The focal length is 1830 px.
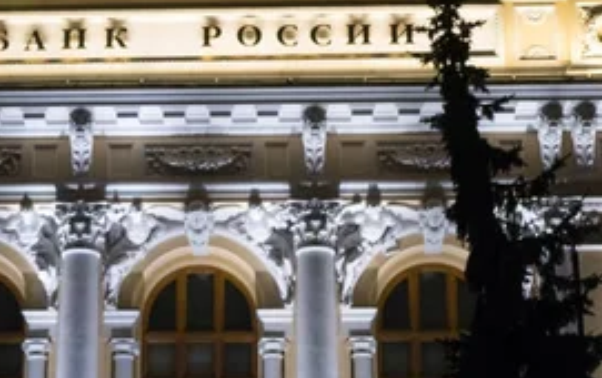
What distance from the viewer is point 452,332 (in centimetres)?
3044

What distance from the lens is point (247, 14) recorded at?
104 ft

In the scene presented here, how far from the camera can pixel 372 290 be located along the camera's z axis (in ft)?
99.7

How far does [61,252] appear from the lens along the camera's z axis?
99.4ft

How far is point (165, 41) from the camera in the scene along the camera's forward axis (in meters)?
31.8

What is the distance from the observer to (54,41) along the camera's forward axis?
31.7 metres

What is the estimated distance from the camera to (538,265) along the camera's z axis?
74.9ft

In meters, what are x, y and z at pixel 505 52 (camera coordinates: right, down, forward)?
(3.50, -2.34, 31.58)

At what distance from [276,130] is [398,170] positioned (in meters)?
2.15

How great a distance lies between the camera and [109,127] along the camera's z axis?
30818mm

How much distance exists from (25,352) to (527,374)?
1052 cm

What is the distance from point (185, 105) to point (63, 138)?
7.13 ft

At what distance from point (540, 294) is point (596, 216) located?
281 inches

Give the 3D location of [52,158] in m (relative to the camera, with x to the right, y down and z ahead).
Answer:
(-4.21, -0.51, 30.86)

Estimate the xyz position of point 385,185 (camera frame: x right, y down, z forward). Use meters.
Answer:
(1.40, -0.06, 30.52)

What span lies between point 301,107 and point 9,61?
521 centimetres

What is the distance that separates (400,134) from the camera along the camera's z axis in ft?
101

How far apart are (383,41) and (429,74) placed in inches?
44.8
